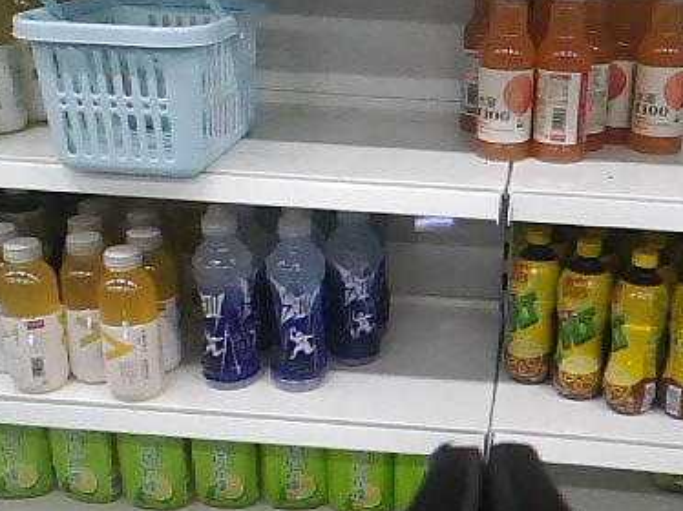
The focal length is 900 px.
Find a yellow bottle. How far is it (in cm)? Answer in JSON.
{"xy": [31, 309], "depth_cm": 105.3}
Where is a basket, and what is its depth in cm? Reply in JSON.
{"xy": [145, 72], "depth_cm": 88.0}
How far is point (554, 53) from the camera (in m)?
1.006
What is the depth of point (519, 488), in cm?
10.2
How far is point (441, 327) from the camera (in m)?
1.307
